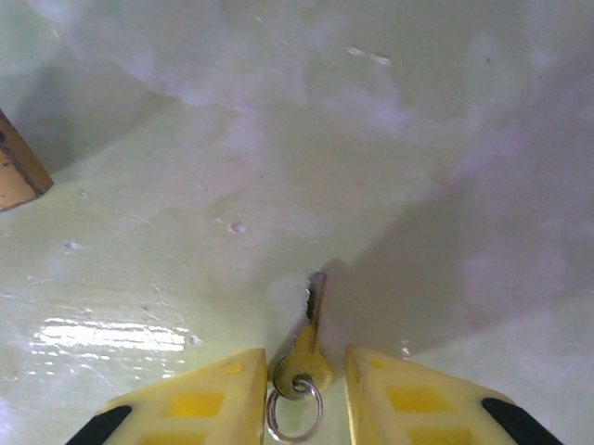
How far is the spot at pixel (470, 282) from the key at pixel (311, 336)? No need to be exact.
roughly 0.04 meters
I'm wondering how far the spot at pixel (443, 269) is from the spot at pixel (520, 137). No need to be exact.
roughly 0.04 meters
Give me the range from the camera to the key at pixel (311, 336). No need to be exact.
roughly 0.09 meters
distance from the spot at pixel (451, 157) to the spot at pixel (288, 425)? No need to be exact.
roughly 0.08 meters
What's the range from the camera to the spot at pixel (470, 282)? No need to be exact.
roughly 0.10 meters
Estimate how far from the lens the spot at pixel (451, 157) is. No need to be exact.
roughly 0.09 meters
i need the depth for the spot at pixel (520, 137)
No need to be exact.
roughly 0.09 meters
